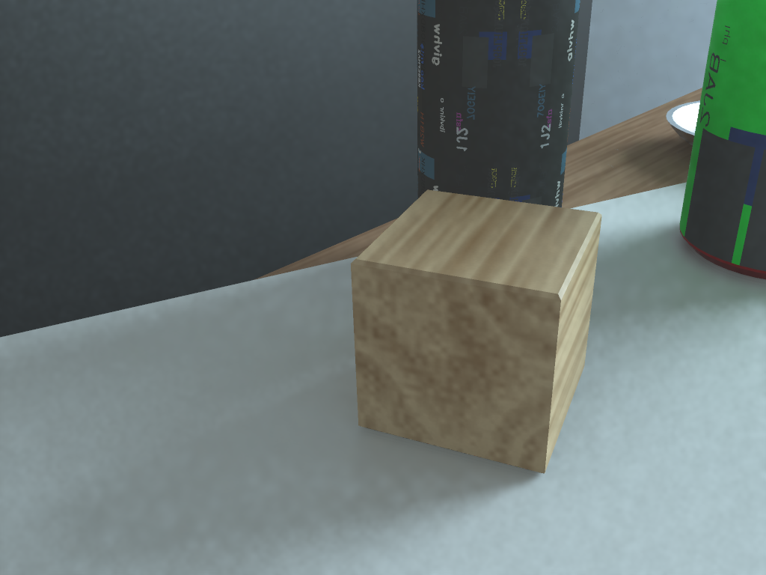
<question>Along the viewing direction, how far away is the block seen at (475, 324)? Use centimeters. Round it.</question>
<answer>18</answer>
<question>How far away does the spot at pixel (565, 378) sit from the point where this was shot? Use centimeters. Round it.</question>
<answer>19</answer>
<question>which is deeper the spot at pixel (450, 108) or the spot at pixel (265, 100)</question>
<answer>spot at pixel (265, 100)</answer>
